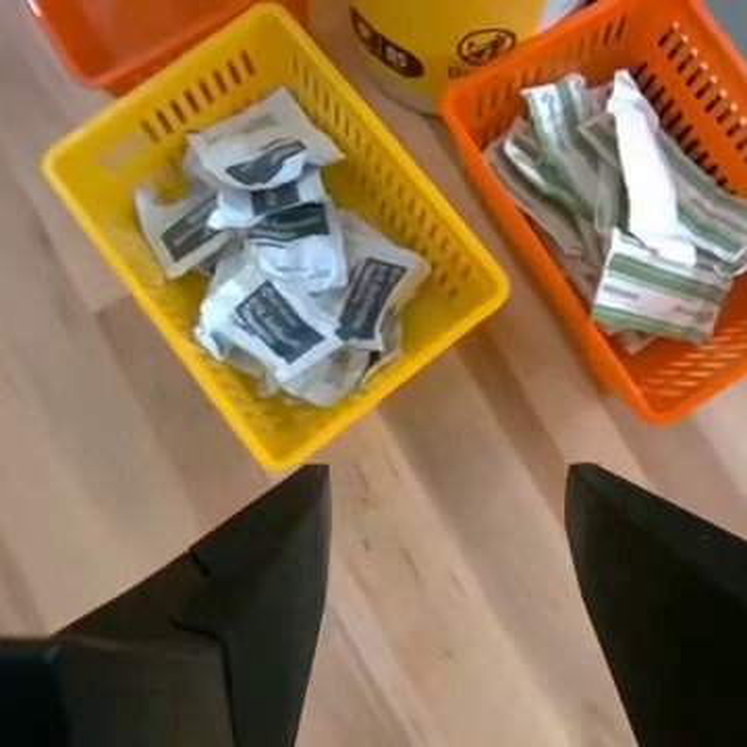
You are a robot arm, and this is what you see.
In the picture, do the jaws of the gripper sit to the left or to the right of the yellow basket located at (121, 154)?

Right.

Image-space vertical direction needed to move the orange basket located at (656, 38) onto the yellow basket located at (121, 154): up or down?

Down.

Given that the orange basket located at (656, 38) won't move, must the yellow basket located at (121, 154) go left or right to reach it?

Right.

